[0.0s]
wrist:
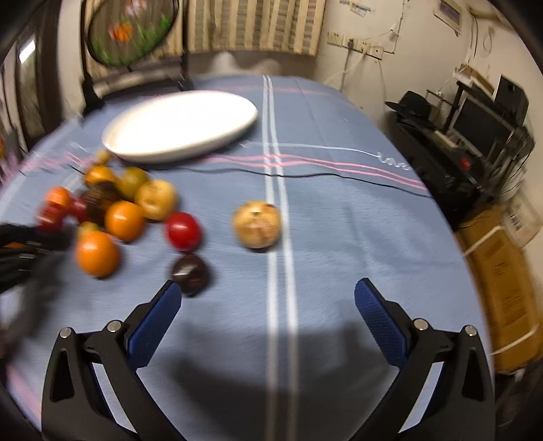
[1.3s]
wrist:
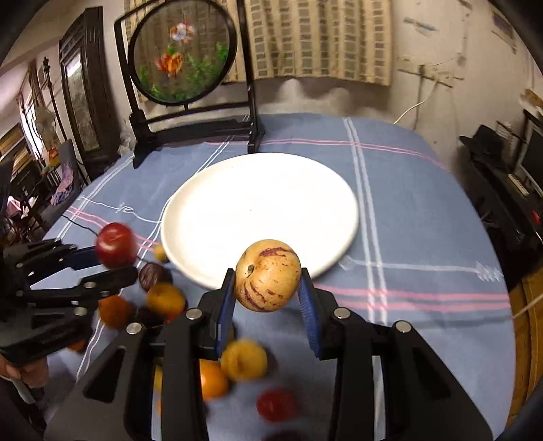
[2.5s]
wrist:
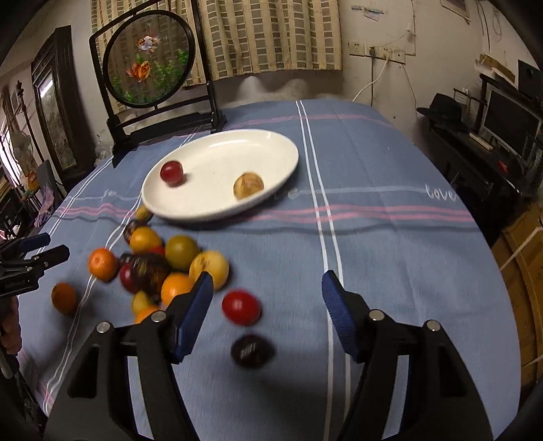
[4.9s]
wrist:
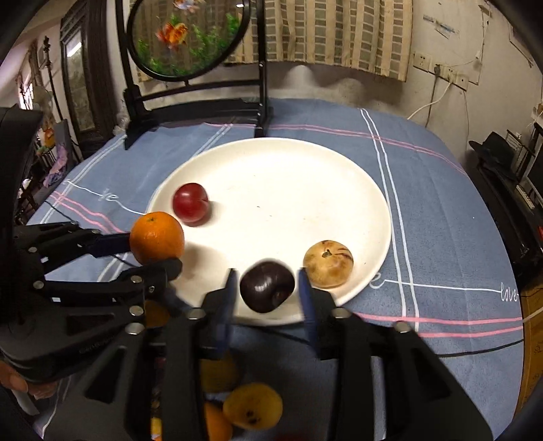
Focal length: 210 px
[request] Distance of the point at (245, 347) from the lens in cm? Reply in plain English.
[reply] The camera is 13.8 cm from the point at (245, 347).
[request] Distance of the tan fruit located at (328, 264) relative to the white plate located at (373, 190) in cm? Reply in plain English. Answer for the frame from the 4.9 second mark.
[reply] Around 11.8 cm, point to point.
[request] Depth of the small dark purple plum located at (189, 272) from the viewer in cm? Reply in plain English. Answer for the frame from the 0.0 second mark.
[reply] Roughly 13.1 cm.
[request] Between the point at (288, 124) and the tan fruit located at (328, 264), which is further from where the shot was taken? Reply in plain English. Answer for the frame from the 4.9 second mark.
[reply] The point at (288, 124) is farther.
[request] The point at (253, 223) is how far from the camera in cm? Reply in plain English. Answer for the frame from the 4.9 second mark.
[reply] I'd estimate 22.0 cm.
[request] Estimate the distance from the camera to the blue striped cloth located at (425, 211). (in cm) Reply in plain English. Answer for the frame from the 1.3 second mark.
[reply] About 24.5 cm from the camera.
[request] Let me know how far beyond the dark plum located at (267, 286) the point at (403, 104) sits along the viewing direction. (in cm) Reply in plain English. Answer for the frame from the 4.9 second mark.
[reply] About 62.8 cm.
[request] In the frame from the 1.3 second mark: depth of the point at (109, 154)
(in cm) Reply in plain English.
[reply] 116.6 cm.
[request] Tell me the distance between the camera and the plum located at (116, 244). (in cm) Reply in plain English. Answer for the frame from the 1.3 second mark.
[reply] Somewhere near 12.7 cm.
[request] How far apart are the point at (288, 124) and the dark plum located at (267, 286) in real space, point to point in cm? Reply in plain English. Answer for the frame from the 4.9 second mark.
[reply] Straight line: 36.5 cm.
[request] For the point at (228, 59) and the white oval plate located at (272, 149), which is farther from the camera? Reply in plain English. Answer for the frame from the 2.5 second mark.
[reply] The point at (228, 59) is deeper.
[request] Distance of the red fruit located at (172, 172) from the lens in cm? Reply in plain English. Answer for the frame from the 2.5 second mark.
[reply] It's 29.7 cm away.
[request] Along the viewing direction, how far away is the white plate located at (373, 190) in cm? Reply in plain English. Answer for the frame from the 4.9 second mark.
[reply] I'd say 21.2 cm.
